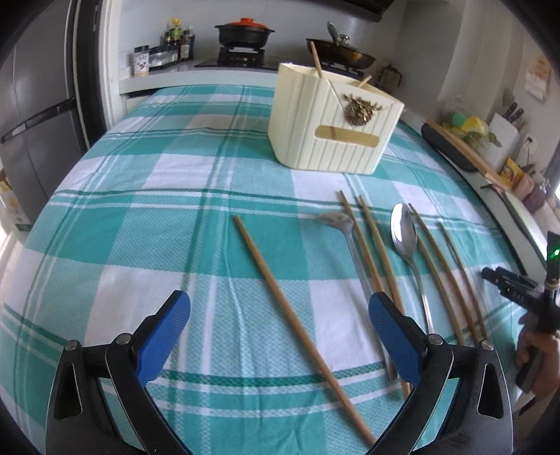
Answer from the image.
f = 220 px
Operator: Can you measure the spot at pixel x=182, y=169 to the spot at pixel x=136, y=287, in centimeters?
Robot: Around 15.6 centimeters, point to point.
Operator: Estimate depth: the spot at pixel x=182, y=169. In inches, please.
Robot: The depth is 9.4 inches.
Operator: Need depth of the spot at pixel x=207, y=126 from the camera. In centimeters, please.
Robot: Around 33.1 centimeters.
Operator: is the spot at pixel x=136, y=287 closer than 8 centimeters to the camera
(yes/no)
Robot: No
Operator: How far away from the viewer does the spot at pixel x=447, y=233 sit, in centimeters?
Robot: 25.3 centimeters or so.
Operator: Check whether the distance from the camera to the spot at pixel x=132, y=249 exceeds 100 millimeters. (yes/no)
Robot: Yes
